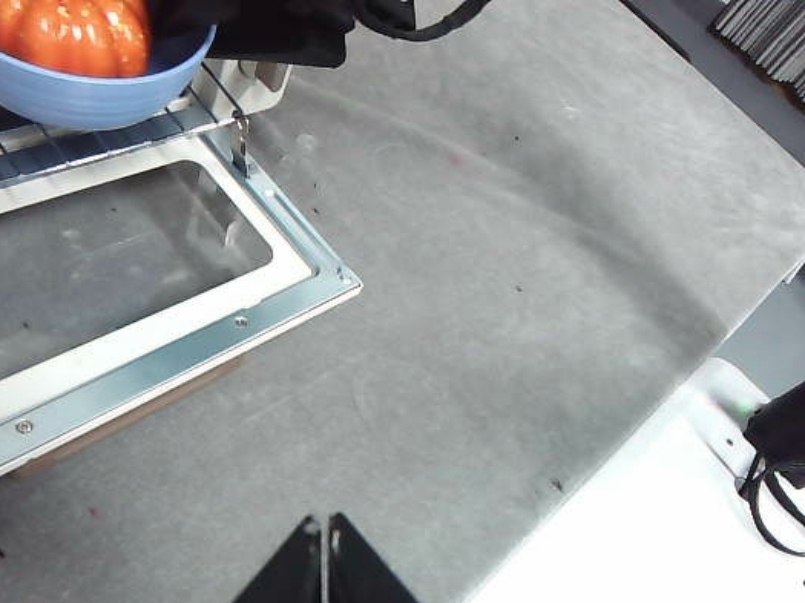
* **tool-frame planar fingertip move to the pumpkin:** Left by 11.4 cm, up by 10.1 cm.
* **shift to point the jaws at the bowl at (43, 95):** Left by 12.5 cm, up by 7.6 cm.
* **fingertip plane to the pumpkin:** 24.6 cm.
